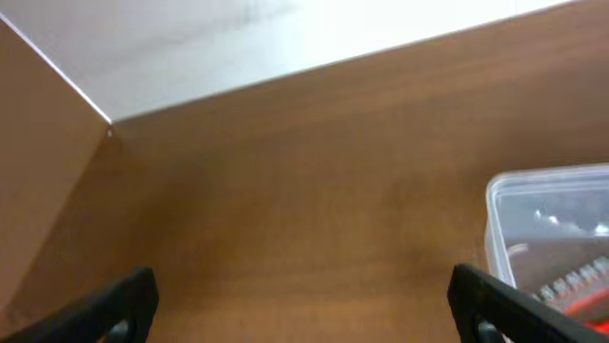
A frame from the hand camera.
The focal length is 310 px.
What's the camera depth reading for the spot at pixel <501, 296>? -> 0.072 m
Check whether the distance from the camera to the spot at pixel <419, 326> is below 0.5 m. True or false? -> True
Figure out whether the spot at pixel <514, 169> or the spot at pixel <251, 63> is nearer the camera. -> The spot at pixel <514, 169>
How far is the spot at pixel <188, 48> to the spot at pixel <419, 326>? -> 0.570 m
